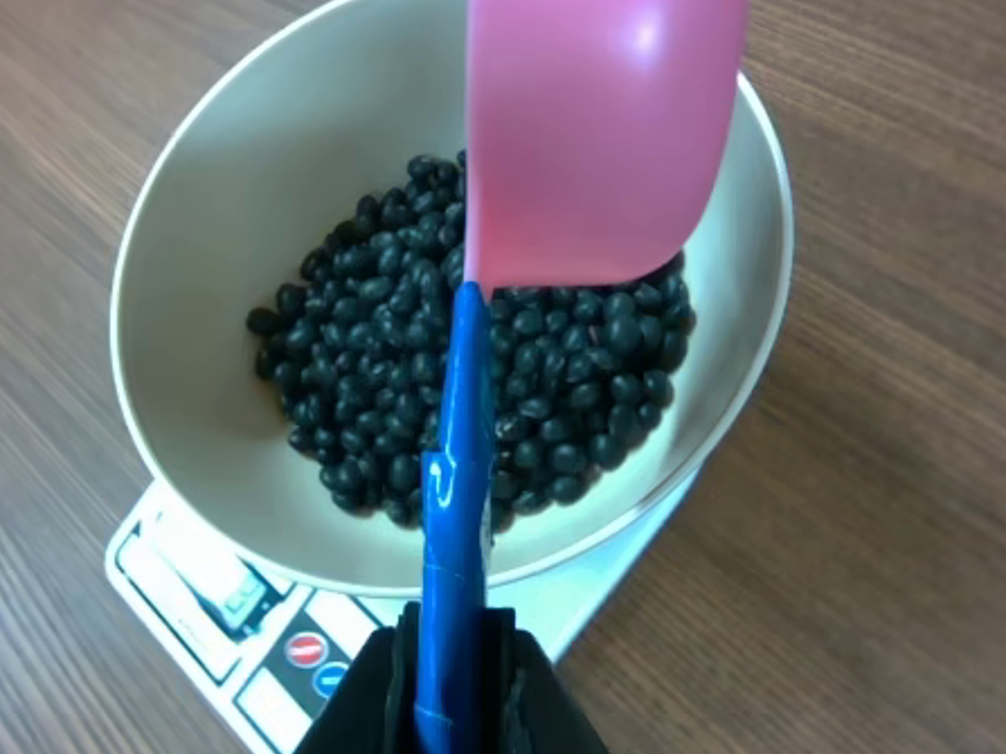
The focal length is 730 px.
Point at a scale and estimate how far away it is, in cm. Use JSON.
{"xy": [262, 635], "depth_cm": 24.4}
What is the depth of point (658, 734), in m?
0.22
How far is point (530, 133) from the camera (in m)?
0.10
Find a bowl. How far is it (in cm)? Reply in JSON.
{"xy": [300, 136], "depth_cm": 22.8}
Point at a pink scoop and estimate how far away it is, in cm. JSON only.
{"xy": [602, 68], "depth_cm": 10.1}
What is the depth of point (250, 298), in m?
0.24
